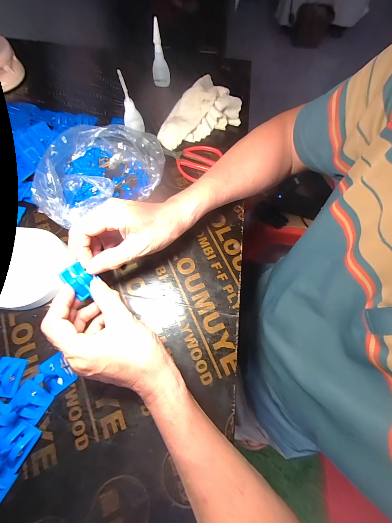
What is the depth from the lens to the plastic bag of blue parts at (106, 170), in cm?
37.3
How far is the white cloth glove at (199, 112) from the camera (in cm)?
43.6
